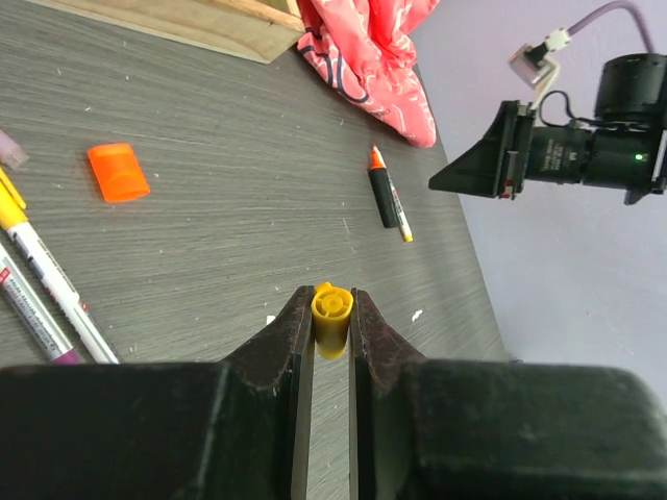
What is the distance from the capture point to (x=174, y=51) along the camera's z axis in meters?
0.31

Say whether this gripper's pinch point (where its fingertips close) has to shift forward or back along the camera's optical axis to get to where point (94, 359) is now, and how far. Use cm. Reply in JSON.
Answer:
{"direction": "forward", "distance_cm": 6.1}

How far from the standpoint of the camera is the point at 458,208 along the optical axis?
2.346 feet

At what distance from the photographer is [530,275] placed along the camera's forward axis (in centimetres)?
72.5

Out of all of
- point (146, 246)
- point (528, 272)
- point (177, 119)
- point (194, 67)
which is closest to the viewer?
point (146, 246)

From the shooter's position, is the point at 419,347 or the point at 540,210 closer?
the point at 419,347

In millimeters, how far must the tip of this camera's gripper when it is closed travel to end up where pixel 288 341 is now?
57

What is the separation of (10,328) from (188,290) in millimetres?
96

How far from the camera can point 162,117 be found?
11.32 inches

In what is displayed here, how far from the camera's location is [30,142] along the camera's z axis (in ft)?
0.71

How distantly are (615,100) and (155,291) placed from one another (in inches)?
16.87

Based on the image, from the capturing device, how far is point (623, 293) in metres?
0.65

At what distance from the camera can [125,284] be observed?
0.772 feet

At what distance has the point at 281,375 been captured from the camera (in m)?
0.07

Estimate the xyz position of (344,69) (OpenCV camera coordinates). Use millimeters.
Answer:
(11, -202, 449)

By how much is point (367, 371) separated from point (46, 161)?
22.9 cm

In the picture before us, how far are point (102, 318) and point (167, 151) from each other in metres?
0.12

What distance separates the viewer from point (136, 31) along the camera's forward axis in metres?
0.29

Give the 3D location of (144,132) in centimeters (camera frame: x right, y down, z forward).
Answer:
(-12.8, -8.0, 27.3)

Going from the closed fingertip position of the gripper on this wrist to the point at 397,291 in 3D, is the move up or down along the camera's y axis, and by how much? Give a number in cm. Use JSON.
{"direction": "down", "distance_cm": 2.9}

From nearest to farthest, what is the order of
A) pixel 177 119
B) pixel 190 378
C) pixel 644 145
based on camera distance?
pixel 190 378 < pixel 177 119 < pixel 644 145

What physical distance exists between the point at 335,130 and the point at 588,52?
491 mm

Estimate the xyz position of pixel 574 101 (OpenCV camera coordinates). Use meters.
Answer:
(0.400, -0.250, 0.672)

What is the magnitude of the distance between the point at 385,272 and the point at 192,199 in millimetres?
245

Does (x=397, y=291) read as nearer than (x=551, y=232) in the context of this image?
Yes

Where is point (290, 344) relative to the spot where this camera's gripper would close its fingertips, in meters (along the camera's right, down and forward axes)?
(-0.008, 0.004, -0.057)
